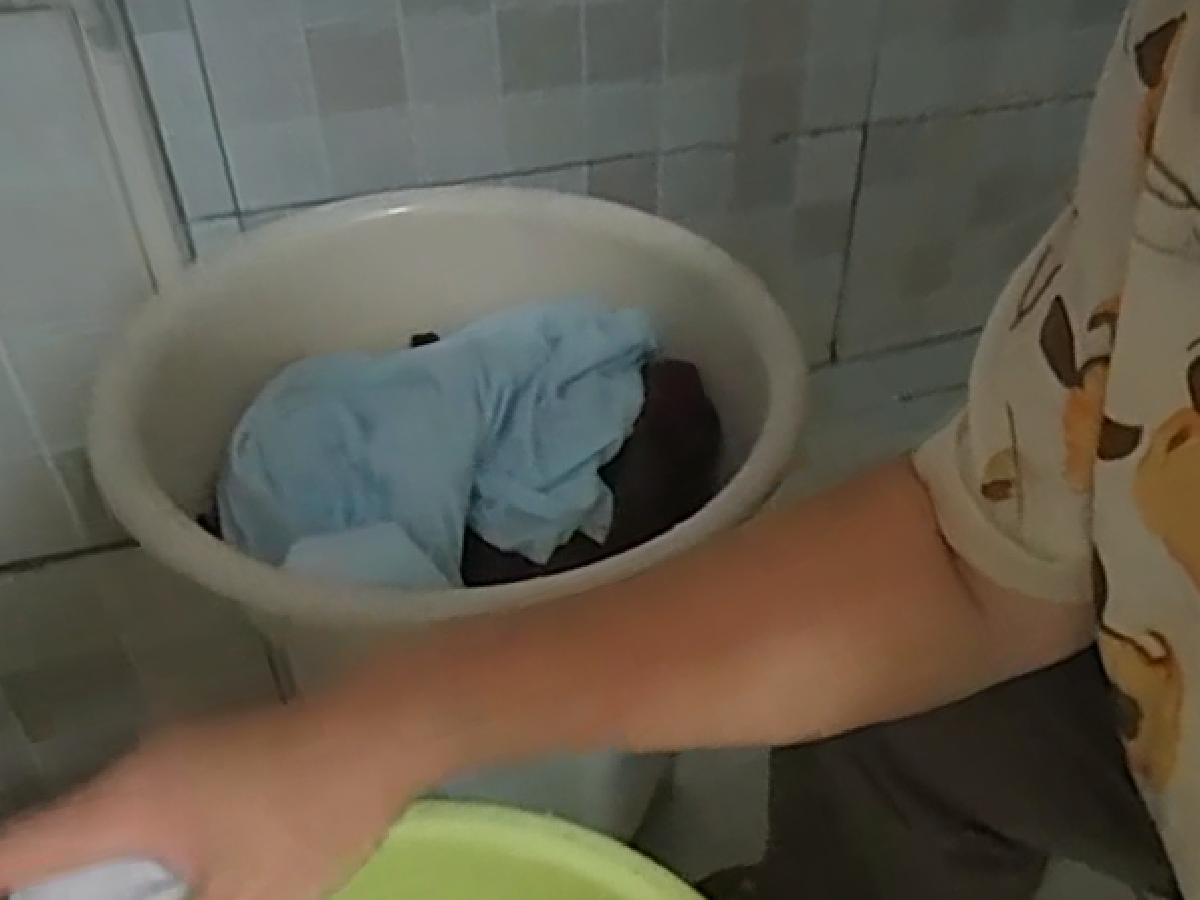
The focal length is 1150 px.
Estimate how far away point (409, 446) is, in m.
0.537
